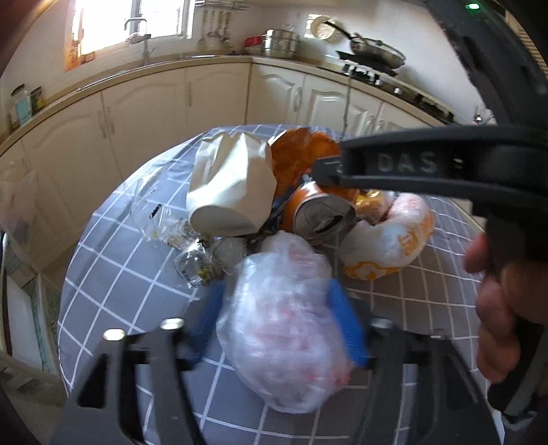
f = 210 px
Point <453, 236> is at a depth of 22.7 cm.
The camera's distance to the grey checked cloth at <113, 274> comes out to 13.5 cm.
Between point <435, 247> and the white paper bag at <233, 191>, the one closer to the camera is the white paper bag at <233, 191>.
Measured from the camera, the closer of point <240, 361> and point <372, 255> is point <240, 361>.
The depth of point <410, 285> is 16.9 cm.
